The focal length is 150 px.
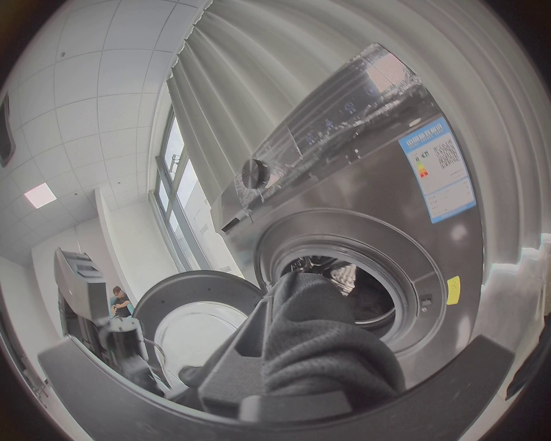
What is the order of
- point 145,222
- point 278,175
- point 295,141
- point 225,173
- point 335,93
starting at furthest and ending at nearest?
point 145,222 → point 225,173 → point 278,175 → point 295,141 → point 335,93

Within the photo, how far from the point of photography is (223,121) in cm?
85.3

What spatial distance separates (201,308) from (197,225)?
227.6 centimetres

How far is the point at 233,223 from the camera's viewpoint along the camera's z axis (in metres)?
0.401

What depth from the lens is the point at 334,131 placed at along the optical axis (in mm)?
166

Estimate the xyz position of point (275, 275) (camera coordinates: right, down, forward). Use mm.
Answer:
(0, 142, 373)

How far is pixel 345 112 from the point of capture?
0.491 feet

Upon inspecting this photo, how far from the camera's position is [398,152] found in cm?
13.5

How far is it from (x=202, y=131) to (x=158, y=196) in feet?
10.266

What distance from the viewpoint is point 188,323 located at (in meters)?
0.303

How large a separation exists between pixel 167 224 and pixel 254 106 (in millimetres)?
3516

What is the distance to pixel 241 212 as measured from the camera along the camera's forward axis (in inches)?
13.88

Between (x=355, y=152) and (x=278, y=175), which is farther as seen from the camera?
(x=278, y=175)

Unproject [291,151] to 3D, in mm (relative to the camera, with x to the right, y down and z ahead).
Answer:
(24, -107, 219)

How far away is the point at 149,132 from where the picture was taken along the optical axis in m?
1.750

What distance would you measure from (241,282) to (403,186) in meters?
0.417

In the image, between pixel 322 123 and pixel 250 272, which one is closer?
pixel 322 123

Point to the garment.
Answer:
[322,339]
